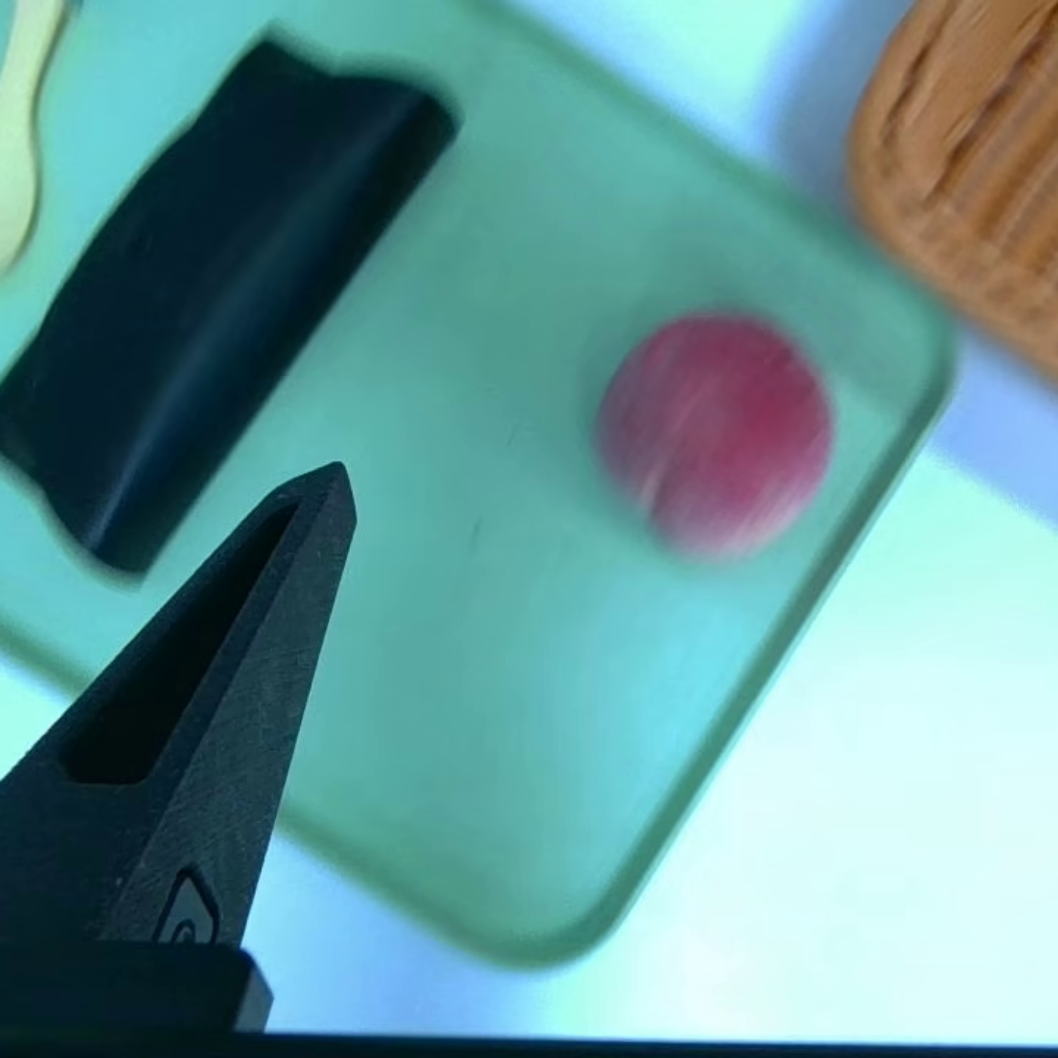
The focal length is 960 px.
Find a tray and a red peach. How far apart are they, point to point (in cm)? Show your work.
Tray: pixel (554, 659), depth ≈ 31.6 cm
Red peach: pixel (717, 413), depth ≈ 25.5 cm
Difference across the image ≈ 8.8 cm
Depth difference = 31.6 - 25.5 = 6.1 cm
Straight-line distance = sqrt(difference across the image^2 + depth difference^2) = sqrt(8.8^2 + 6.1^2) = 10.7 cm
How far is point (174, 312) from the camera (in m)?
0.277
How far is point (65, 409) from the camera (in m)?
0.279
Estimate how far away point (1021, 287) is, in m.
0.250
